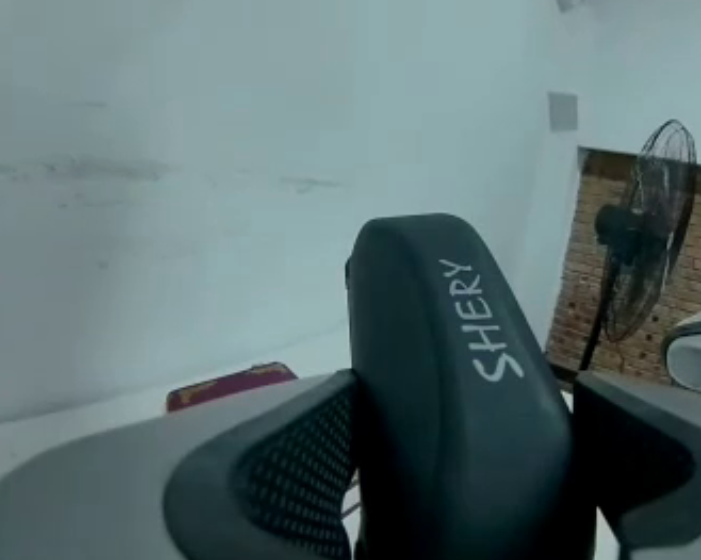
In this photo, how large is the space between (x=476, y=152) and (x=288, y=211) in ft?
2.087

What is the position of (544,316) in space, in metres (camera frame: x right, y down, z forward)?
(1.117, 0.251, 1.669)

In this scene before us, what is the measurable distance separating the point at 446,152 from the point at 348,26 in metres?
0.412

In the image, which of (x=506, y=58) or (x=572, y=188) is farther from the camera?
(x=572, y=188)

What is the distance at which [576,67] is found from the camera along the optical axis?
1119 mm

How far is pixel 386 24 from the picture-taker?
490 millimetres

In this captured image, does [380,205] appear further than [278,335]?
Yes

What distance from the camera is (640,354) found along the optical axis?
1313mm

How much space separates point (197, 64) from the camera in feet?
1.140

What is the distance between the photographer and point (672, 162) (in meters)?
0.642

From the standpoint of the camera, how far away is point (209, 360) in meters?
0.500

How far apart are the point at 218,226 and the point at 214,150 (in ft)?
0.332

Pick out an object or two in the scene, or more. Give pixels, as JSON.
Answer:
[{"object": "case", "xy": [463, 420]}]

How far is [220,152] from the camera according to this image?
41.4 cm

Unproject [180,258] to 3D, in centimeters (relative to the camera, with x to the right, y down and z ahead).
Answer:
(-22.3, -2.2, 42.7)

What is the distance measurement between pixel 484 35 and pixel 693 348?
972mm

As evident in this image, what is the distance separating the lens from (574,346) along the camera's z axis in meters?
1.613
